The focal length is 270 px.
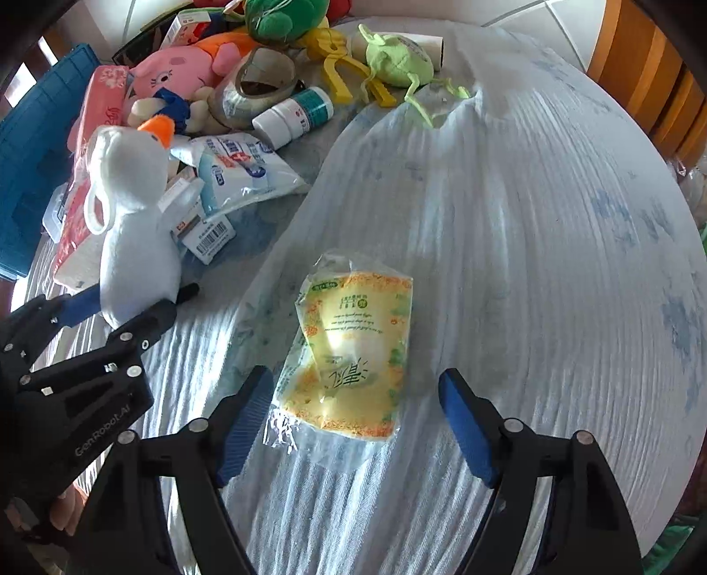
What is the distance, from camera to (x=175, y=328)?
0.485 ft

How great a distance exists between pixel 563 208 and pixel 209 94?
0.306 metres

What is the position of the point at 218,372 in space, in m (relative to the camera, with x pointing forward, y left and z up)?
(0.134, 0.074, -0.040)

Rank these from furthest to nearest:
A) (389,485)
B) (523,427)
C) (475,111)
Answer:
(475,111), (389,485), (523,427)

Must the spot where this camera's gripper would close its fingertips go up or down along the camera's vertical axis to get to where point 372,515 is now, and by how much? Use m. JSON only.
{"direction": "down", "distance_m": 0.069}

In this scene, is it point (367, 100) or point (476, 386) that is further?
point (367, 100)

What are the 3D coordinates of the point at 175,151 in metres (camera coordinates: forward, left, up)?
(0.145, 0.129, 0.108)

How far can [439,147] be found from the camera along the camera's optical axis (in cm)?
16.7

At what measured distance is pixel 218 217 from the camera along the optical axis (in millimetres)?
141

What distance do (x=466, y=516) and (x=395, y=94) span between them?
0.312 m

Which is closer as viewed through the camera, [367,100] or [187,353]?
[187,353]

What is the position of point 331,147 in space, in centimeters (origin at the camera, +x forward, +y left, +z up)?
(17.8, 1.6, 11.2)

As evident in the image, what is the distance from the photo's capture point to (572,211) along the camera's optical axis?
0.464ft

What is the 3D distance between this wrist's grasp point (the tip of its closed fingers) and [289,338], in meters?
0.038

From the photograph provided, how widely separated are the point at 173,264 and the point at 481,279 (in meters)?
0.175

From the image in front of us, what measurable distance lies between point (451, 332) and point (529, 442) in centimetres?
7.2

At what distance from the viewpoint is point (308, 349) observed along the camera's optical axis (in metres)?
0.123

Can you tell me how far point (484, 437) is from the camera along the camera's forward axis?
0.068 meters

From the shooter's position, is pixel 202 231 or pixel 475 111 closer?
pixel 202 231

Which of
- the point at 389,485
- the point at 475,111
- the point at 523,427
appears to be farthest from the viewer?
the point at 475,111

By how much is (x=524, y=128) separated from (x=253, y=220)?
242 mm

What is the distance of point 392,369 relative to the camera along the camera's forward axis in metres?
0.108

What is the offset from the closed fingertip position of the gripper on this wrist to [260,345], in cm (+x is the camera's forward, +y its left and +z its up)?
(0.8, 5.0, 1.2)

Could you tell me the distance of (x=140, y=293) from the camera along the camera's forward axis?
0.116 metres

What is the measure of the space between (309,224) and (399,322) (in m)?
0.082

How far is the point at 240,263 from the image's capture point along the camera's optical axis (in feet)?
0.510

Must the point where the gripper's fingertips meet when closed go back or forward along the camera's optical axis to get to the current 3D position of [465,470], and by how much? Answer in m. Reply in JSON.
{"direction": "back", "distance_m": 0.024}
